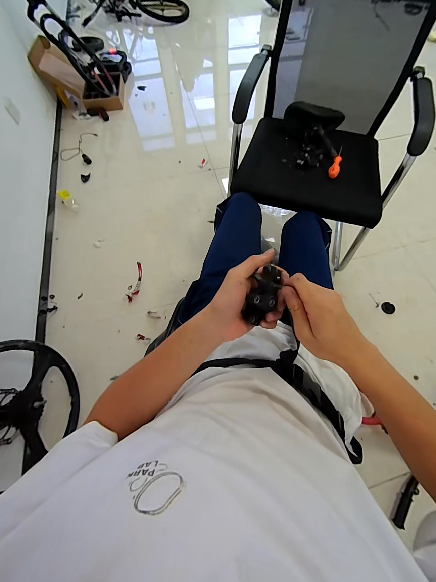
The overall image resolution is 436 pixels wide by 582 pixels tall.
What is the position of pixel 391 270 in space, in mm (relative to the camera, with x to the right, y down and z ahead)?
(831, -102, 1117)

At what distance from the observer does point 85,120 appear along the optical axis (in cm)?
161.7

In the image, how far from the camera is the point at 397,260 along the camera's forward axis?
114.0 cm

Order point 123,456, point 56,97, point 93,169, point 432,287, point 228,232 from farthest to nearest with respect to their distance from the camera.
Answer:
point 56,97, point 93,169, point 432,287, point 228,232, point 123,456

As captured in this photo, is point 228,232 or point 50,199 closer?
point 228,232

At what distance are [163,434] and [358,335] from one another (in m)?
0.258

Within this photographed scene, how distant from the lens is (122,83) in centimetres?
179.5

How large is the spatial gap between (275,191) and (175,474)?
774mm

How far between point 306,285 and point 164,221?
1.169 m

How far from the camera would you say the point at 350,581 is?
0.613 ft

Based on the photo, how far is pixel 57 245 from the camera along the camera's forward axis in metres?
1.241

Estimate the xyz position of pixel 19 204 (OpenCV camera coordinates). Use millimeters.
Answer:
(-887, -395, 1096)

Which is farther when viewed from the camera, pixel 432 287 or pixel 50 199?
pixel 50 199

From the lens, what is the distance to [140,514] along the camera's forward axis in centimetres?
20.3

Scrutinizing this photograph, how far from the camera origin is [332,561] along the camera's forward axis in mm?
194

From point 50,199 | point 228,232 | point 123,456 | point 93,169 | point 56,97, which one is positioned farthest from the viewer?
point 56,97

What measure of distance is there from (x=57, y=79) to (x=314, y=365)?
2321 mm

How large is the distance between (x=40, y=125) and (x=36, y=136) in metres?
0.119

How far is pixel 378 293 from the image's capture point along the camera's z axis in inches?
42.72

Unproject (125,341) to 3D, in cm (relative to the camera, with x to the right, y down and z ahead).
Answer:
(-39.0, 20.7, 106.2)

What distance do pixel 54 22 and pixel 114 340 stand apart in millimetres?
1921

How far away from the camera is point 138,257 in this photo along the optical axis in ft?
4.124

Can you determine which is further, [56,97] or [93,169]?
[56,97]
